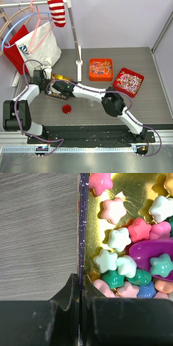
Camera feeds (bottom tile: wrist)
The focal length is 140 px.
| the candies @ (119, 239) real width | 2.4 cm |
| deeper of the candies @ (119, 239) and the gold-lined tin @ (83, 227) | the candies |
